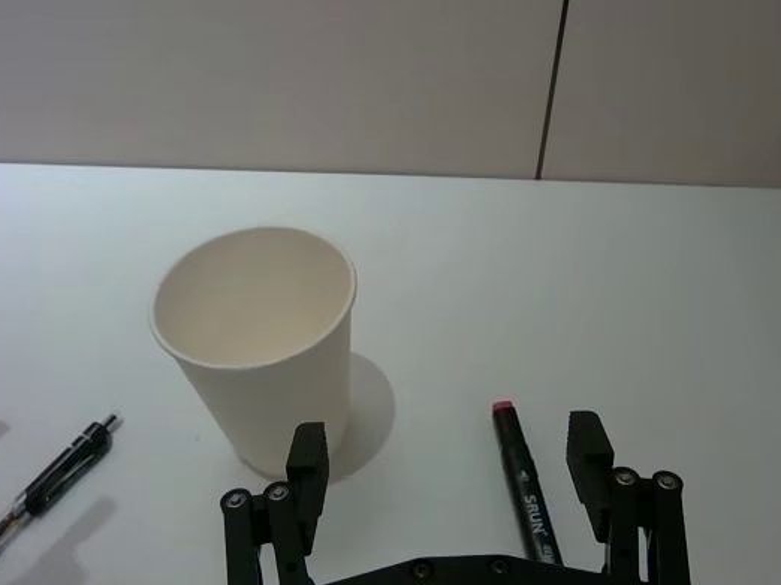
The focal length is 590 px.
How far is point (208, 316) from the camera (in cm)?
28.9
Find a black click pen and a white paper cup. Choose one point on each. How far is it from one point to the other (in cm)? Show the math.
Black click pen: at (33, 501), depth ~ 29.9 cm
White paper cup: at (256, 337), depth ~ 31.8 cm
Gap across the image ~ 13.7 cm
Depth gap = 31.8 - 29.9 = 1.9 cm
Total distance = sqrt(gap across the image**2 + depth gap**2) = sqrt(13.7**2 + 1.9**2) = 13.8 cm
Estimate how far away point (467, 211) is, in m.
0.484
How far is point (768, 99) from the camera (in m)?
0.458
